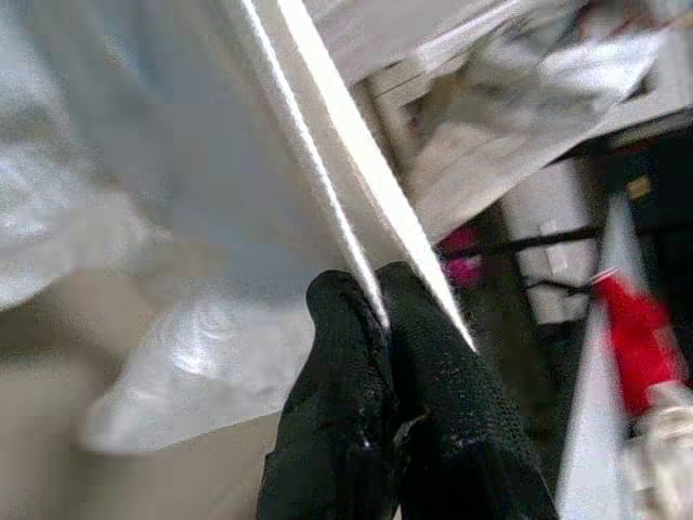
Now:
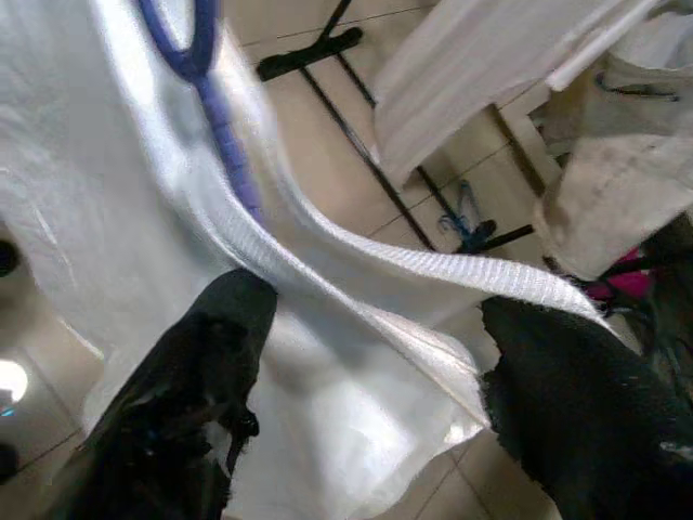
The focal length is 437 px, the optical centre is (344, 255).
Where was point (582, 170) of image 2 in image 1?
[435, 151]
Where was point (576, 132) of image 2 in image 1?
[437, 118]
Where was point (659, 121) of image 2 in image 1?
[500, 121]
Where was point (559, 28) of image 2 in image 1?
[436, 15]
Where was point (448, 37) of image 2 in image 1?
[340, 1]
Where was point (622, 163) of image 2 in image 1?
[468, 150]
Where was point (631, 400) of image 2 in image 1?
on the gripper
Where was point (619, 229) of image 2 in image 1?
[458, 207]
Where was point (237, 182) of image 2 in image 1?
moved
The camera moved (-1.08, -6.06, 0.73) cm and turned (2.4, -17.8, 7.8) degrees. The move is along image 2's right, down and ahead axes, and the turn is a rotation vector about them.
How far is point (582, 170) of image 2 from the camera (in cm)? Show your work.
Same point in image 1: (435, 151)
Lens distortion: small
Without the rotation = (435, 151) rotated by (-2.4, 17.8, -7.8) degrees = (573, 137)
Shift in y = 137 - 170 = -33 px
Pixels from centre = 137 - 255 = -118 px
Depth = (focal length * move down - pixels from centre * move ahead) / shift = (437 * (-6.06) - (-118) * 0.73) / (-33) = (-2648.22 - (-86.14)) / (-33) = -2562.08 / (-33) = 77.6 cm
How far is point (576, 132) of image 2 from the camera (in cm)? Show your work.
Same point in image 1: (437, 118)
Lens distortion: small
Without the rotation = (437, 118) rotated by (-2.4, 17.8, -7.8) degrees = (570, 101)
Shift in y = 101 - 132 = -31 px
Pixels from centre = 101 - 255 = -154 px
Depth = (focal length * move down - pixels from centre * move ahead) / shift = (437 * (-6.06) - (-154) * 0.73) / (-31) = (-2648.22 - (-112.42)) / (-31) = -2535.8 / (-31) = 81.8 cm
